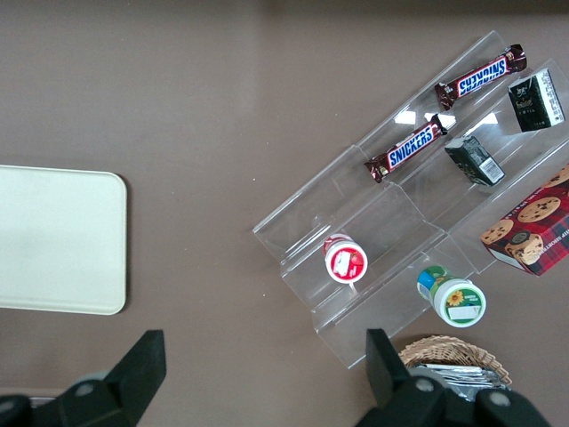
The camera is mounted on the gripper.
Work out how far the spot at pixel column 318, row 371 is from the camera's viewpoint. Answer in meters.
0.643 meters
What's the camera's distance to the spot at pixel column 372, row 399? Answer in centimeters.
65.5 centimeters
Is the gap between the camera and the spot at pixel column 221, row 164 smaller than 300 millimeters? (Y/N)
N
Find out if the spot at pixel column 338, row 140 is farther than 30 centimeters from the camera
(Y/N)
Y
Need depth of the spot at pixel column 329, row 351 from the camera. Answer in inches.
25.1 inches
